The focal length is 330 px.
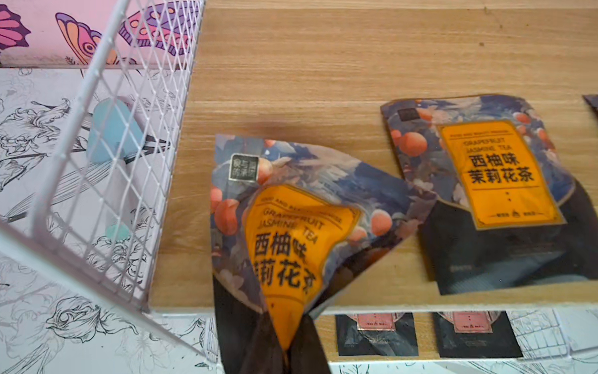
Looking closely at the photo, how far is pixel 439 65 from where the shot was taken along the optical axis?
0.19 metres

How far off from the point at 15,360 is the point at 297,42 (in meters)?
0.38

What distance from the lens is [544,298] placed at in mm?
134

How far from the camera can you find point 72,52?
1.665 ft

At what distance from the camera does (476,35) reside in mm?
204

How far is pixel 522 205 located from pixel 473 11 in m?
0.14

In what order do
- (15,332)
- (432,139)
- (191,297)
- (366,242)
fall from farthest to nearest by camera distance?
(15,332) > (432,139) > (191,297) > (366,242)

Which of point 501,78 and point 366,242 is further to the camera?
point 501,78

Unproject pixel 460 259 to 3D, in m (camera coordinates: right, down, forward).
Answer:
(0.063, 0.025, 0.137)

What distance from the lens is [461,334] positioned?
0.35m

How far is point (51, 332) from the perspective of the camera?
34.2 centimetres

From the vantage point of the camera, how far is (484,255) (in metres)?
0.14

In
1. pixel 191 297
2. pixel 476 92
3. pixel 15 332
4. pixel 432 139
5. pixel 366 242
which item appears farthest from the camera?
pixel 15 332

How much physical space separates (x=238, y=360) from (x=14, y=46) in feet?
2.12

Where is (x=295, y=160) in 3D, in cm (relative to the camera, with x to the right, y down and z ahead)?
(-0.2, -0.9, 11.7)

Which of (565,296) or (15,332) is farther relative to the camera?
(15,332)

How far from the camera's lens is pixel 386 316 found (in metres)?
0.35

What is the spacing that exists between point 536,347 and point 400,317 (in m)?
0.14

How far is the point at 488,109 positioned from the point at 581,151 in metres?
0.05

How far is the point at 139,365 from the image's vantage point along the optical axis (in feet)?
1.10

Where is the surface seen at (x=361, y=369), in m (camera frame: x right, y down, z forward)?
(0.058, 0.161, 0.345)

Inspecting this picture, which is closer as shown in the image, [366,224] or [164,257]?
[366,224]

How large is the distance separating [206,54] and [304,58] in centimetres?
5.9
